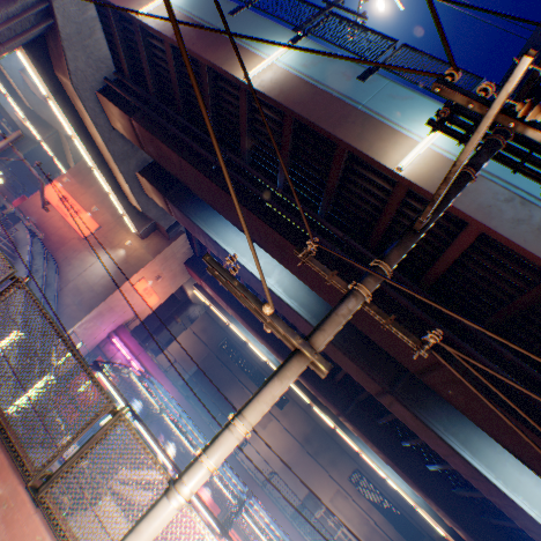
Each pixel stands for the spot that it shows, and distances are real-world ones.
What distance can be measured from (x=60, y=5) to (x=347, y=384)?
24.9 metres

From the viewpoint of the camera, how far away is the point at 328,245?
11373 mm

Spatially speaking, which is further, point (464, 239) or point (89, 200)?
point (89, 200)

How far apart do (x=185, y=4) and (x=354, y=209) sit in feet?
29.4

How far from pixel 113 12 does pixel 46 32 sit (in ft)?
9.66

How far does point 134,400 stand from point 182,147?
19776mm

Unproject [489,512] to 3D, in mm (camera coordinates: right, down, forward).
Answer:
(11956, 13295, 22792)

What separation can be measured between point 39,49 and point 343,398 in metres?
25.4

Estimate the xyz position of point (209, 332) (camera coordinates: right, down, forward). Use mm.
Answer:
(-8304, 8118, 49506)

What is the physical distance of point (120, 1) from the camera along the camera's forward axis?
39.1 feet

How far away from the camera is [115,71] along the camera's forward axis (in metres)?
14.9

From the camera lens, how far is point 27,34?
1180 centimetres

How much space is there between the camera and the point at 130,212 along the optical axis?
23633 millimetres

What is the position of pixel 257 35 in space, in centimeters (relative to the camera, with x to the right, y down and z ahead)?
(-43, -723, 1087)

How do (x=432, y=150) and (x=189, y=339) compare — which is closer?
(x=432, y=150)

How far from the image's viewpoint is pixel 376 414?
25.4m

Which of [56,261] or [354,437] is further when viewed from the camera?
[354,437]

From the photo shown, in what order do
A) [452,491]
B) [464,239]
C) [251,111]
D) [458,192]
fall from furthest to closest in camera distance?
[452,491] > [251,111] > [464,239] > [458,192]

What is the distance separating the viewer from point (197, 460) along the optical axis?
3516 millimetres

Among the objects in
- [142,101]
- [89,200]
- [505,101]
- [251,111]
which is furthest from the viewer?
[89,200]

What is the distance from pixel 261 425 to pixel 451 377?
38.3m

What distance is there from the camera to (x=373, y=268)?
4.31 metres

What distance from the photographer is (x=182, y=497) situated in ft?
11.0
